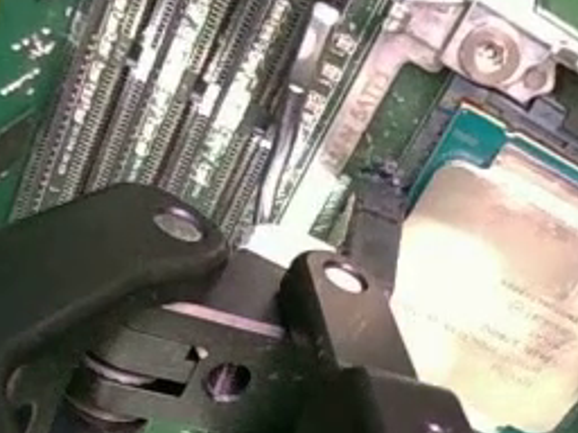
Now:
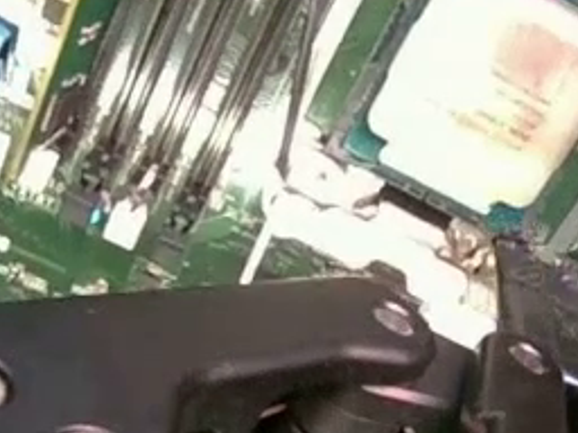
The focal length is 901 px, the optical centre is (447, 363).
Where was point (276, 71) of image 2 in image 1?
hidden
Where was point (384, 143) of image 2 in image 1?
hidden
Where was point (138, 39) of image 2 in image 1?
hidden
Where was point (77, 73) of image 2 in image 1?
out of view
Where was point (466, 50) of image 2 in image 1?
[469, 256]
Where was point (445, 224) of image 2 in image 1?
out of view
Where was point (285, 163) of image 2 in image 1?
hidden
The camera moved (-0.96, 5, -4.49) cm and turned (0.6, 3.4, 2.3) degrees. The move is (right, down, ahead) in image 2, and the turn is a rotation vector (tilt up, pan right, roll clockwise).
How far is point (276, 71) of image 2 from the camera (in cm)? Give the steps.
Match in image 1: hidden, so can't triangulate
Estimated depth ≈ 19.3 cm
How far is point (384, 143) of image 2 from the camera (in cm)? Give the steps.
Match in image 1: hidden, so can't triangulate
Estimated depth ≈ 20.0 cm
